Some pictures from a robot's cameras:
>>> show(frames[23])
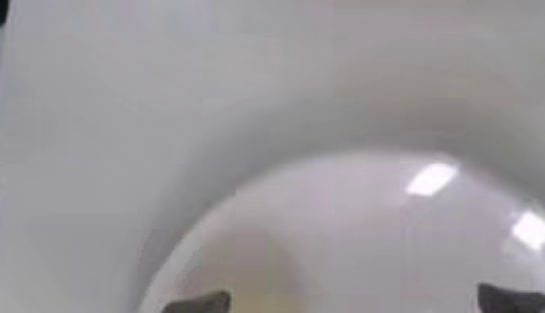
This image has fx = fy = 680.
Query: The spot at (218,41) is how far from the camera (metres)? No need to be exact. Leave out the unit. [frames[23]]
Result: 0.46
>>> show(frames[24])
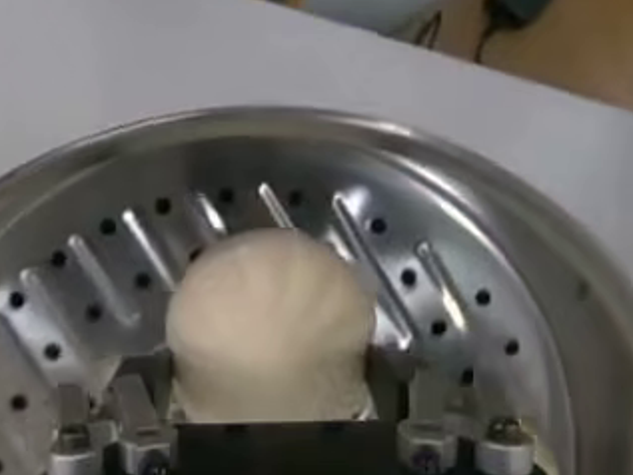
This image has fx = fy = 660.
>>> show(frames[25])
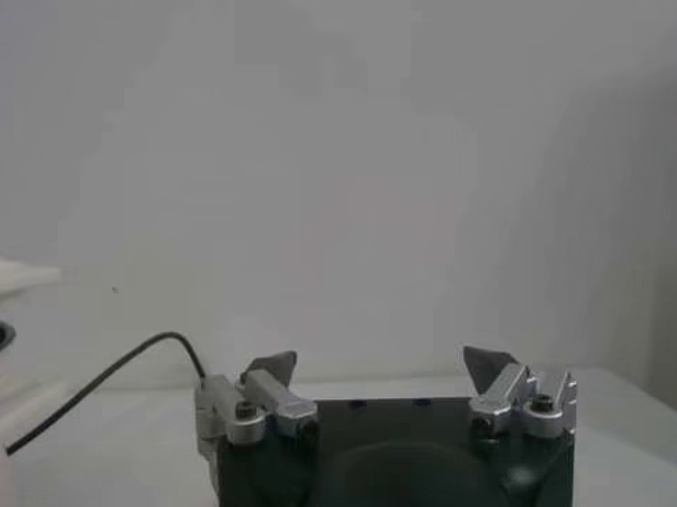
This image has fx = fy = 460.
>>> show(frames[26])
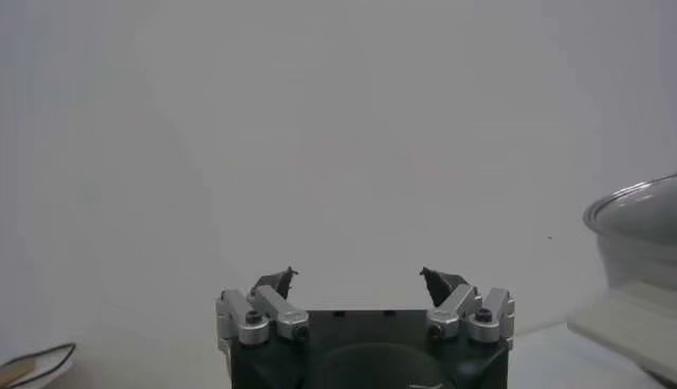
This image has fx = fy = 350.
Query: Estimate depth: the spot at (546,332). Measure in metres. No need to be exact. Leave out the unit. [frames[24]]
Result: 0.28
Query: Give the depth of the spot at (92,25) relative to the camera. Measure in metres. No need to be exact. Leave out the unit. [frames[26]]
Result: 0.42
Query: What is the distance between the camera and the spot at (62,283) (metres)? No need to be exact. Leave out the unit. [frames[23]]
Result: 0.45
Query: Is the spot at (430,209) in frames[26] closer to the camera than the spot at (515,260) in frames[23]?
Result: nope
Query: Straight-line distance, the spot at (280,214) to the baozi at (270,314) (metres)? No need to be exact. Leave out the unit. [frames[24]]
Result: 0.05
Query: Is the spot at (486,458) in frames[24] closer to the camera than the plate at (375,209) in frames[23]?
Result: yep
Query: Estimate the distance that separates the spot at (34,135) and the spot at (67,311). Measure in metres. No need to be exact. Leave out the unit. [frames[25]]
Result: 0.21
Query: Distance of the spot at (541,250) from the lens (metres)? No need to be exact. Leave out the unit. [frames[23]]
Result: 0.42
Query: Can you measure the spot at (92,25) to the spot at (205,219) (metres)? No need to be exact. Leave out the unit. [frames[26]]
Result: 0.27
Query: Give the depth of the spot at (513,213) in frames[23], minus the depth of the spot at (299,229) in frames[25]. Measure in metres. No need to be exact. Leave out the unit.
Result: -0.15
